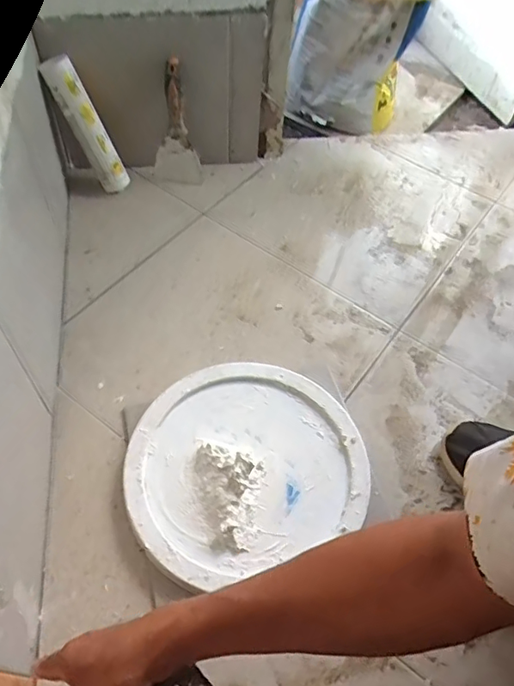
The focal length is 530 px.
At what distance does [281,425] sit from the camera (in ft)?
2.33

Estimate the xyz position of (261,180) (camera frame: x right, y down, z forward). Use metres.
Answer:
(0.010, -0.332, 1.073)

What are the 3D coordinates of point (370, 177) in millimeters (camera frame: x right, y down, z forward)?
(236, -345, 1098)

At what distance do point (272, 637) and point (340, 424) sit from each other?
1.143ft

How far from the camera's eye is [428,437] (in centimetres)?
72.8

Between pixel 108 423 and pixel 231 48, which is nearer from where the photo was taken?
pixel 108 423

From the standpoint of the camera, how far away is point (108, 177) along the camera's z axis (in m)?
0.97

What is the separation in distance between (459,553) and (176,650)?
224mm

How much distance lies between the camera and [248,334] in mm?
825

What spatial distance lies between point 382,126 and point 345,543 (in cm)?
112.7

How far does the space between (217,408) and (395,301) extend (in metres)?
0.37

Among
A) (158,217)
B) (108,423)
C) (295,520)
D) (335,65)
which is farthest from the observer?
(335,65)

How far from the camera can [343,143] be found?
1151 millimetres

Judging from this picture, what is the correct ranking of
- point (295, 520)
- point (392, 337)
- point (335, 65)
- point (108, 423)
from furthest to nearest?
point (335, 65) → point (392, 337) → point (108, 423) → point (295, 520)

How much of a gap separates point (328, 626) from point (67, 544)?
1.190ft

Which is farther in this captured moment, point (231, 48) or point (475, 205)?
point (475, 205)

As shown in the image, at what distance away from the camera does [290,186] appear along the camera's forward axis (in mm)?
1082

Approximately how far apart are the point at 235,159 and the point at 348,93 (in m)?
0.30

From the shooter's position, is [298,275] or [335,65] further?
[335,65]

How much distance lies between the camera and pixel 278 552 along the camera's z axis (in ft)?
2.00

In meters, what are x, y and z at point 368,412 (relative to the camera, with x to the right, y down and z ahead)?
(0.160, 0.099, 0.756)

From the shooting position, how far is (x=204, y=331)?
0.82 m

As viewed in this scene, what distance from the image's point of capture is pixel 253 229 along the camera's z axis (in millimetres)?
992
